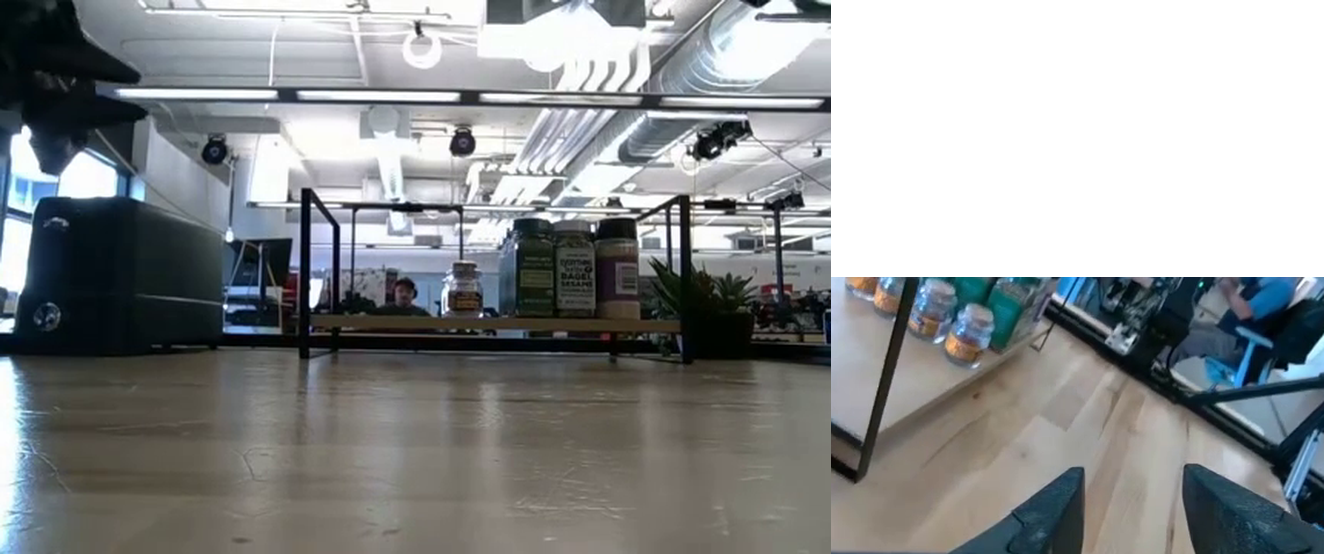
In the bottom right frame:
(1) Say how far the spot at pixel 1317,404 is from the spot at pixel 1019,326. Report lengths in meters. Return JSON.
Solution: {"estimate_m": 0.66}
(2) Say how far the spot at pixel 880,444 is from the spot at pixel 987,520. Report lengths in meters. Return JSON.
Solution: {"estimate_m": 0.12}
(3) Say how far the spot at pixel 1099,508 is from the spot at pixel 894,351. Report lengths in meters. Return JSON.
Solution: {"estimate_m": 0.26}
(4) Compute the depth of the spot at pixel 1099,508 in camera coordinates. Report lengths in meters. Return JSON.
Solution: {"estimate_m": 0.41}
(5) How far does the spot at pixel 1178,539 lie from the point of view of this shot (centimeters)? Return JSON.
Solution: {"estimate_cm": 44}
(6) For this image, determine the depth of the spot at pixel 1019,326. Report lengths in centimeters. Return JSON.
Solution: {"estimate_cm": 47}
